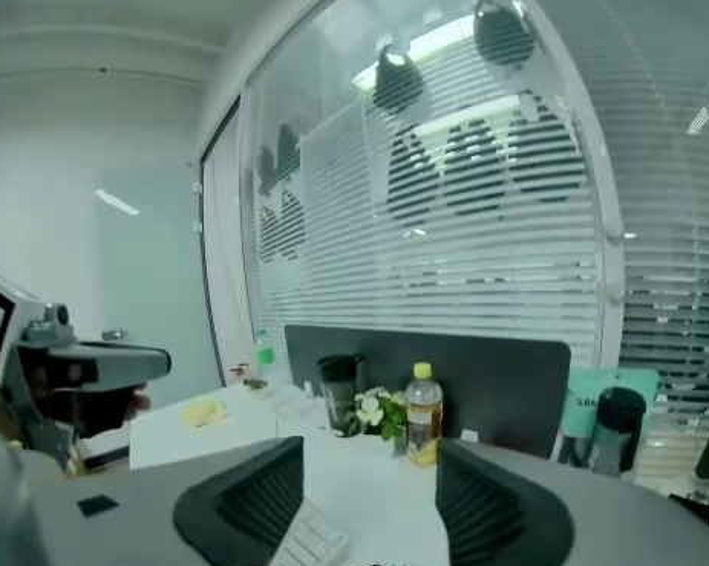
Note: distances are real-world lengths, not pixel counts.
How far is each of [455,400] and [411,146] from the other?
58.1cm

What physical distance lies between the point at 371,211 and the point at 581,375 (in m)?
0.583

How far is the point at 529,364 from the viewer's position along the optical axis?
0.297m

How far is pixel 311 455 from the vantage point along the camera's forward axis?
1.382ft

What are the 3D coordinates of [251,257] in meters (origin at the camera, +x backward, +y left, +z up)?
(-1.051, 0.477, 0.125)

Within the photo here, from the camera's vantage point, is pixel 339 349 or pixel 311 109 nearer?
pixel 339 349

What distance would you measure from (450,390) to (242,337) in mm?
1559

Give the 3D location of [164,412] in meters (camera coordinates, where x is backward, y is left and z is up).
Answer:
(-0.626, 0.696, -0.431)

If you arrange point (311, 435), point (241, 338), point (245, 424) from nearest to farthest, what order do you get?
point (311, 435)
point (245, 424)
point (241, 338)

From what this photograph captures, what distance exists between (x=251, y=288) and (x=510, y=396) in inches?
41.10

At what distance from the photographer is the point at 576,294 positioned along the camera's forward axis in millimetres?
297

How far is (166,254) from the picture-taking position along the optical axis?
1.475 meters

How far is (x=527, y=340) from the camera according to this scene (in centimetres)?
30.2

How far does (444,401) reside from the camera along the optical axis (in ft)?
1.311

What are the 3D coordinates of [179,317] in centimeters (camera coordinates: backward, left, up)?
(-148.2, 128.1, -21.0)

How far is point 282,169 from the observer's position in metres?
0.895

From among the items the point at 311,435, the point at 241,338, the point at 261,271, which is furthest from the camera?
the point at 241,338

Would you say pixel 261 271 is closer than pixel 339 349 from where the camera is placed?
No

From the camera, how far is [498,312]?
393 mm

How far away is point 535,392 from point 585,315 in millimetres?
160

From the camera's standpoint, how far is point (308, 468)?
37.6 cm

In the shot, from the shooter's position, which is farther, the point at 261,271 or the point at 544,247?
the point at 261,271

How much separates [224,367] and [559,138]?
206.3cm
